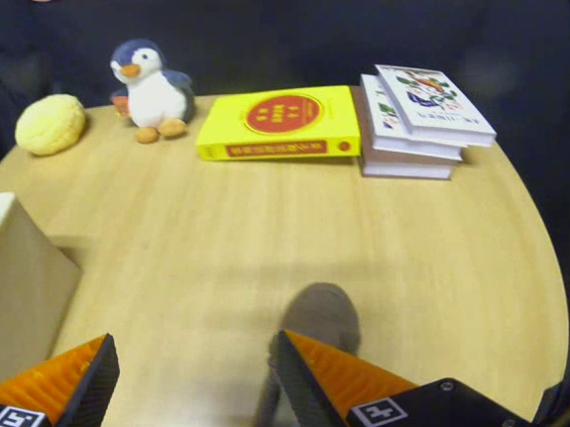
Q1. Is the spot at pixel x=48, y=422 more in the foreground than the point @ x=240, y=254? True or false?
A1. True

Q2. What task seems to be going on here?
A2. A gripper seems to be reaching toward a dark, rounded object with a handle, perhaps to pick it up.

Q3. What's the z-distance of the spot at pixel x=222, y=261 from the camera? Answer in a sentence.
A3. As far as I can tell, the spot at pixel x=222, y=261 is 39.3 centimeters from the camera.

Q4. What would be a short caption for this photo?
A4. Robot gripper above a tabletop of objects

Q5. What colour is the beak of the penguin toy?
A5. The penguin toy's beak is orange.

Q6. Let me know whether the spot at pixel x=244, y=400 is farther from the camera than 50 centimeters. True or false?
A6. False

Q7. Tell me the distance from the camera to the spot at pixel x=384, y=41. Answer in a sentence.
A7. The camera is separated from the spot at pixel x=384, y=41 by 58.8 centimeters.

